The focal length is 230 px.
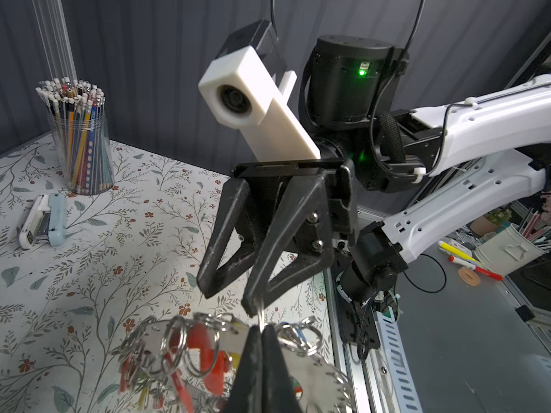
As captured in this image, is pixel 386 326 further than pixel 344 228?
Yes

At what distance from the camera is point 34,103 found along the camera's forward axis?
506mm

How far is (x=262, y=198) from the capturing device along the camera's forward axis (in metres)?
0.184

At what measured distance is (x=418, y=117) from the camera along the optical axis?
10.88 inches

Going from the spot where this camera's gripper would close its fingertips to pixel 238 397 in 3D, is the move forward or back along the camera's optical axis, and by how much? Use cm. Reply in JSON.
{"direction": "back", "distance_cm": 3.3}

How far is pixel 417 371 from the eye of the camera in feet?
1.344

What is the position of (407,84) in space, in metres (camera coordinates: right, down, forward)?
(0.295, -0.257, 0.544)

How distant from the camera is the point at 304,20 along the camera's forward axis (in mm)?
480

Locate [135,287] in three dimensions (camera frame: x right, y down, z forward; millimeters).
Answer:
(-221, 120, 352)

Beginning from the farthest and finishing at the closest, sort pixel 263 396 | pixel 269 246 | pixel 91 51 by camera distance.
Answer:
1. pixel 91 51
2. pixel 269 246
3. pixel 263 396

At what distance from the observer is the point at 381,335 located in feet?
1.435

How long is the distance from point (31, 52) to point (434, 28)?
847 mm

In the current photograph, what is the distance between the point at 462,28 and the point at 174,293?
71.3 cm

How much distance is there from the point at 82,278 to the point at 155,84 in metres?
0.449

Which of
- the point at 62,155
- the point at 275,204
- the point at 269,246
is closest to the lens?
the point at 269,246

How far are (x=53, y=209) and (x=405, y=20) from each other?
730 mm

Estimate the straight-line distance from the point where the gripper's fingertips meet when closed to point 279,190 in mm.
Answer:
100

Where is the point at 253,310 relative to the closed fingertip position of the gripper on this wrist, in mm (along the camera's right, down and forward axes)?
(-5, 1, 30)

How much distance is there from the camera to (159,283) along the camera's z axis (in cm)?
37.0

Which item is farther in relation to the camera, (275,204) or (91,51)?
(91,51)

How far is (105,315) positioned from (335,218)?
343mm

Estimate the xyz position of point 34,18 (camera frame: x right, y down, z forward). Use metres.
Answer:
(-0.515, -0.375, 0.463)

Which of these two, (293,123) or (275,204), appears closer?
(293,123)

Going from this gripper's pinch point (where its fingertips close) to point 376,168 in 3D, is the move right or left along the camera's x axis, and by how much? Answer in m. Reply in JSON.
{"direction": "right", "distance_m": 0.105}

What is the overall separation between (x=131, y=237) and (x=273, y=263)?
1.262ft

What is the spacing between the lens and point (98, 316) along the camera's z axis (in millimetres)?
309

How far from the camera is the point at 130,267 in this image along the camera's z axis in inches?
14.64
